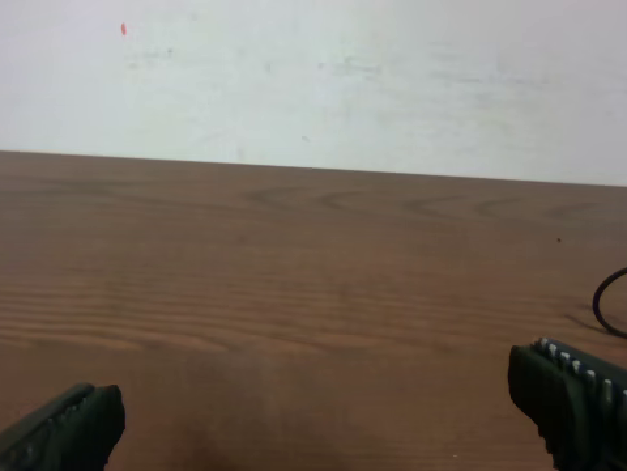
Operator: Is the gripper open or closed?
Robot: The gripper is open, with its two fingers wide apart.
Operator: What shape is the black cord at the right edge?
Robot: The visible part of the cord is curved like a C.
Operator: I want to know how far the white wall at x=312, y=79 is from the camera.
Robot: 54.5 cm
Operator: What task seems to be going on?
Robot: No clear task is visible, as the gripper is just over a mostly bare wooden surface.
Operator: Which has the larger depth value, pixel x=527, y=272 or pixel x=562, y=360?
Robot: Pixel x=527, y=272
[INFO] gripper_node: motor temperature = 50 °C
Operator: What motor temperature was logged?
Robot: The logged motor temperature was 50 °C.
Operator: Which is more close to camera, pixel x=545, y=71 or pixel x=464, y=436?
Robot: Pixel x=464, y=436
